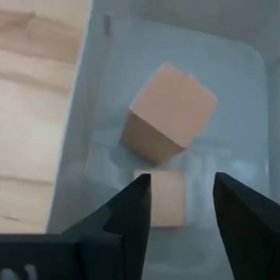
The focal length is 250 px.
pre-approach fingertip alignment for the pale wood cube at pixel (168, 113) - 0.7 cm to the left; 2.7 cm up
